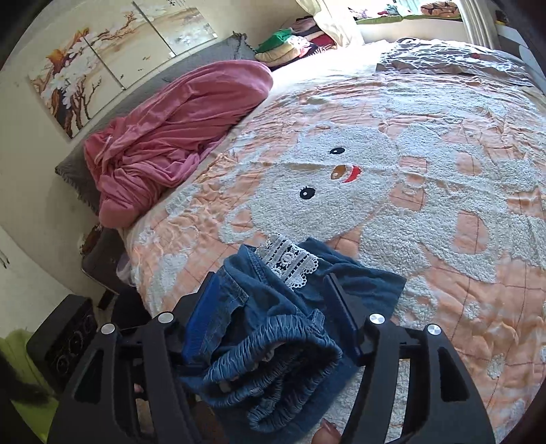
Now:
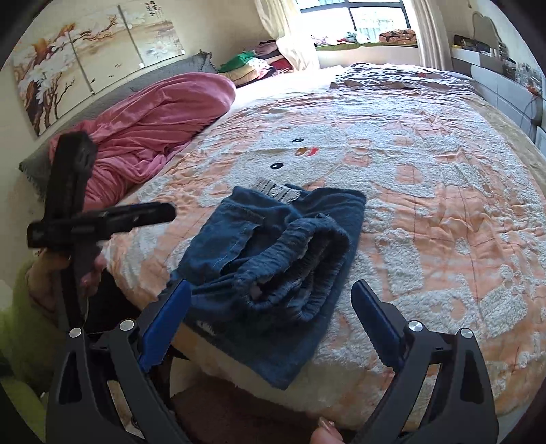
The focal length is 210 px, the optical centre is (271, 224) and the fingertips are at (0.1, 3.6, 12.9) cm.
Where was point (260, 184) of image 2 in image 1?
[272, 246]
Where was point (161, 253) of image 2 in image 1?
[178, 294]
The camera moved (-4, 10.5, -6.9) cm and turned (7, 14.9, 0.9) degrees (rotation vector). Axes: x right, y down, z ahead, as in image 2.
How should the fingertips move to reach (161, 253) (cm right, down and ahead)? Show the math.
Same point in image 1: (178, 294)
Lens distortion: too large to triangulate
Depth ~ 31.2 cm
Right of the camera ~ -18.2 cm
Down from the camera ~ 4.7 cm
Offset = (right, down, depth) - fingertips = (-18.2, 4.7, 31.2) - (0.1, 3.6, 12.9) = (-18.3, 1.1, 18.3) cm
Would the fingertips close on that exact spot? no
